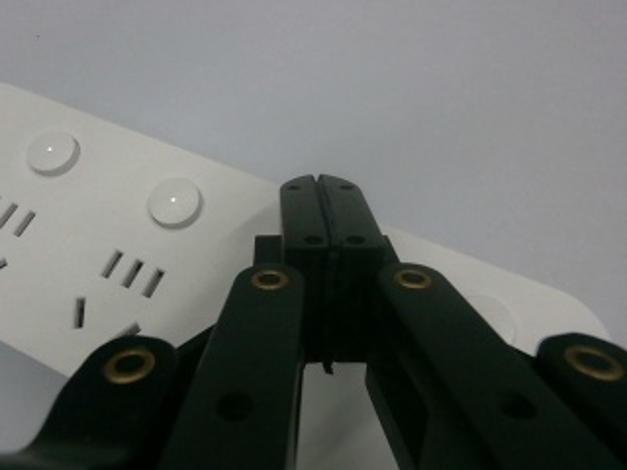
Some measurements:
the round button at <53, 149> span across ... 1.5 centimetres
